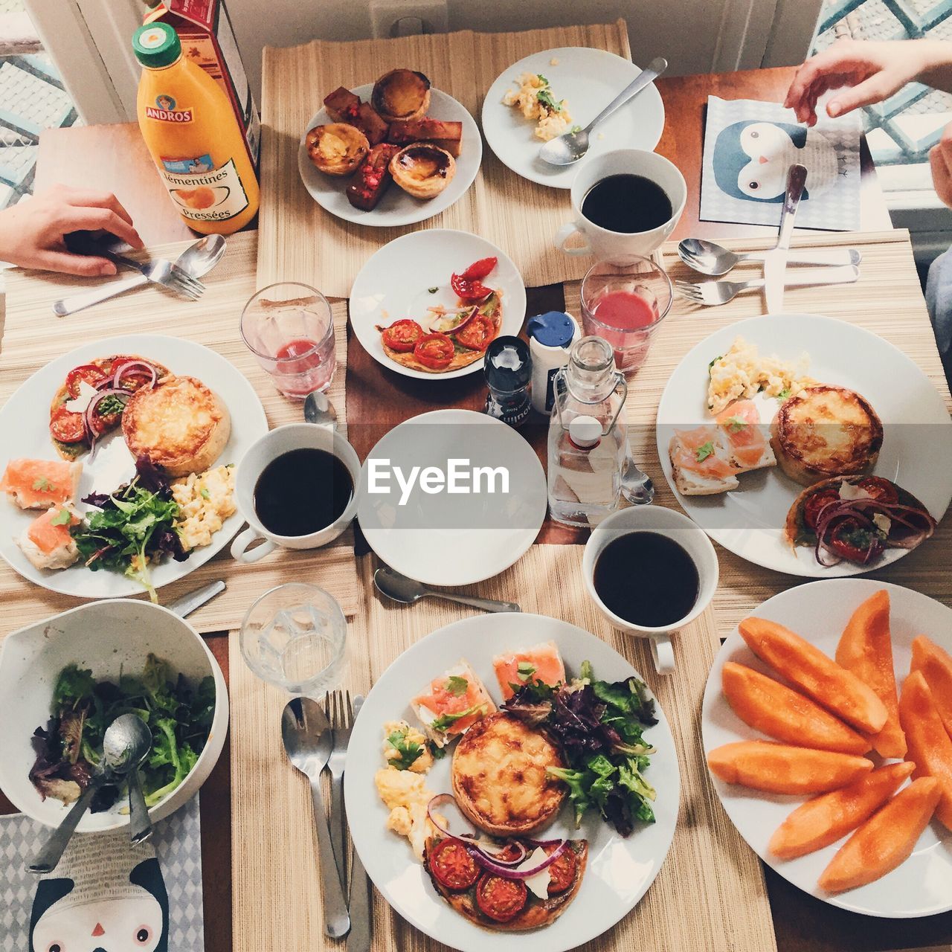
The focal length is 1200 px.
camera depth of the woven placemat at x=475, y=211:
1.248 metres.
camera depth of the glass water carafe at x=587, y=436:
1.052 metres.
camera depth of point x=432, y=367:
1.145 metres.
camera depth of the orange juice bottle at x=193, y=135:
1.137 metres.
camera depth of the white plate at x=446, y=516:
1.109 metres.
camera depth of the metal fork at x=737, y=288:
1.185 metres.
